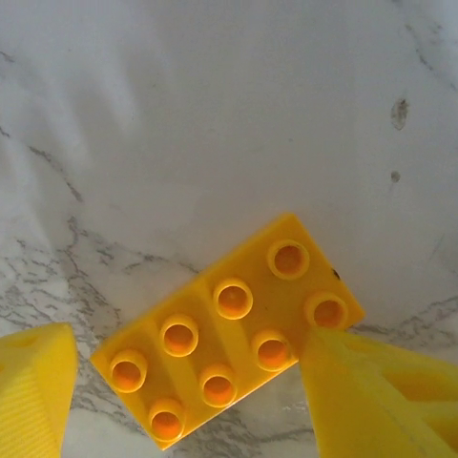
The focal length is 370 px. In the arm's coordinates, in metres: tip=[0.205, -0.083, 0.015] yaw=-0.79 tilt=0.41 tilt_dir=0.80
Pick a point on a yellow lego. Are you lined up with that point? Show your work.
Yellow lego: at (230, 329)
Where the gripper would land: (189, 343)
Error right in the picture ≈ 0.010 m
Error up in the picture ≈ 0.004 m
Picture right, in the arm's axes = (cos(yaw), sin(yaw)) = (cos(-0.79), sin(-0.79)) = (0.704, -0.710)
Picture up, in the arm's axes = (-sin(yaw), cos(yaw)) = (0.710, 0.704)
Move = error right · picture right + error up · picture up = 0.010 · (0.704, -0.710) + 0.004 · (0.710, 0.704) = (0.010, -0.004) m
New position = tip + move = (0.205, -0.083) + (0.010, -0.004) = (0.215, -0.087) m
Distance to move = √(0.010² + (-0.004)²) = 0.011 m
Lined up (within 0.02 m)? 0.011 < 0.02, so yes
